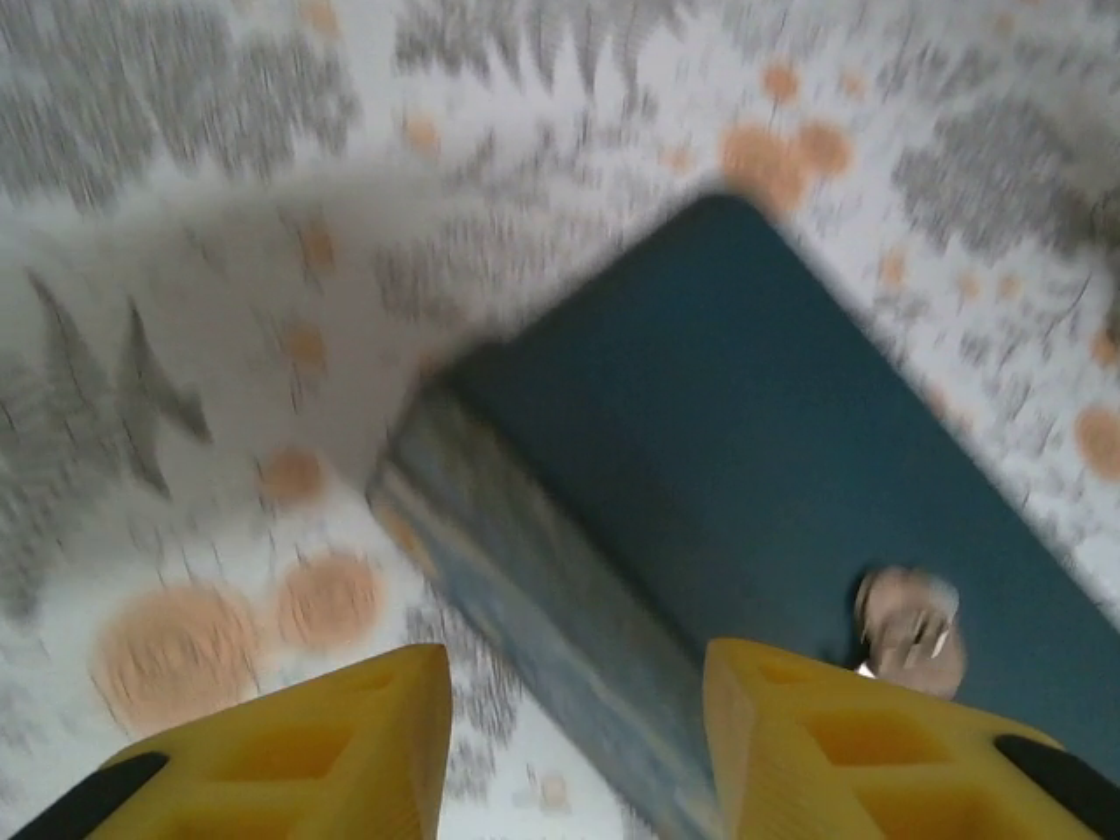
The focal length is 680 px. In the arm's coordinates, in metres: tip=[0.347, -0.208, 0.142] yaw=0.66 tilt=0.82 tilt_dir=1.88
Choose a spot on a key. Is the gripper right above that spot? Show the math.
Key: pixel (909, 627)
Going straight down, the gripper lands at: (436, 654)
Offset right in the image ≈ 0.060 m
Offset up in the image ≈ 0.005 m
Image right, in the arm's axes = (cos(yaw), sin(yaw)) = (cos(0.66), sin(0.66)) = (0.790, 0.613)
Image up, in the arm's axes = (-sin(yaw), cos(yaw)) = (-0.613, 0.790)
Move = offset right × image right + offset up × image up = 0.060 × (0.790, 0.613) + 0.005 × (-0.613, 0.790) = (0.044, 0.041) m
Goal = tip + move = (0.347, -0.208) + (0.044, 0.041) = (0.391, -0.167) m
Distance to move = √(0.044² + 0.041²) = 0.060 m
Lined up (within 0.02 m)? 0.060 ≥ 0.02, so no
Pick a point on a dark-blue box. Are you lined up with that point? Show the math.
Dark-blue box: pixel (735, 438)
Going straight down, the gripper lands at: (436, 654)
Offset right in the image ≈ 0.030 m
Offset up in the image ≈ 0.036 m
Image right, in the arm's axes = (cos(yaw), sin(yaw)) = (cos(0.66), sin(0.66)) = (0.790, 0.613)
Image up, in the arm's axes = (-sin(yaw), cos(yaw)) = (-0.613, 0.790)
Move = offset right × image right + offset up × image up = 0.030 × (0.790, 0.613) + 0.036 × (-0.613, 0.790) = (0.002, 0.047) m
Goal = tip + move = (0.347, -0.208) + (0.002, 0.047) = (0.349, -0.161) m
Distance to move = √(0.002² + 0.047²) = 0.047 m
Lined up (within 0.02 m)? 0.047 ≥ 0.02, so no
